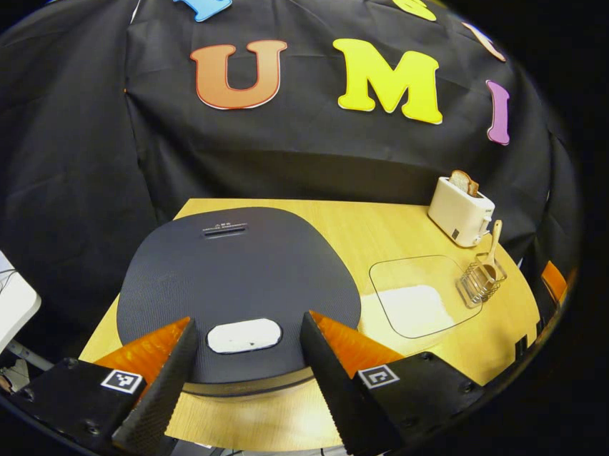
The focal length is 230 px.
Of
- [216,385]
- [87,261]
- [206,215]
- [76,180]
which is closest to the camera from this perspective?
[216,385]

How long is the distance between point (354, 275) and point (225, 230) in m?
0.298

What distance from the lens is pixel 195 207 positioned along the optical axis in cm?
66.8

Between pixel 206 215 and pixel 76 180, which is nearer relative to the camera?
pixel 206 215

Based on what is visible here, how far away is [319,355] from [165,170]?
0.809 m

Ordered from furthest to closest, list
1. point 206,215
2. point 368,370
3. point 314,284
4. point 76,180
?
point 76,180 → point 206,215 → point 314,284 → point 368,370

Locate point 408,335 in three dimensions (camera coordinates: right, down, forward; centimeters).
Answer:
(18.0, 18.9, 30.2)

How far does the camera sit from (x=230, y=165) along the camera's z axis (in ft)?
2.187

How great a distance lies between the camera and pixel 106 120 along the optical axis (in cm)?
46.2

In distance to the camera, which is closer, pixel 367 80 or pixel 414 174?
pixel 367 80

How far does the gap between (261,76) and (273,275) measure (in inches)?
25.47

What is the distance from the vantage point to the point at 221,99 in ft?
1.788

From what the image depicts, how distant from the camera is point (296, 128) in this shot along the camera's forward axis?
60.2cm

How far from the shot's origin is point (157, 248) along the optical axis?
0.655 feet

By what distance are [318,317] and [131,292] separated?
6.04 inches

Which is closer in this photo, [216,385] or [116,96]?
[216,385]

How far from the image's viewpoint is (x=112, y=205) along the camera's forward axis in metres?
0.595

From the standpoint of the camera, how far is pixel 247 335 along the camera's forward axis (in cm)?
12.8

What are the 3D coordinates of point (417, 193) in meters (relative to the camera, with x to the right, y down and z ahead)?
(0.399, -0.131, 0.709)

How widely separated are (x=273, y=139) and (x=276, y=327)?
0.610 metres

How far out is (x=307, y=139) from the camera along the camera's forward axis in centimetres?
62.0

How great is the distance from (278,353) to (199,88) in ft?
2.495

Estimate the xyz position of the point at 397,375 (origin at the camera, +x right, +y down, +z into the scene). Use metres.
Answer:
(0.042, 0.064, 0.066)
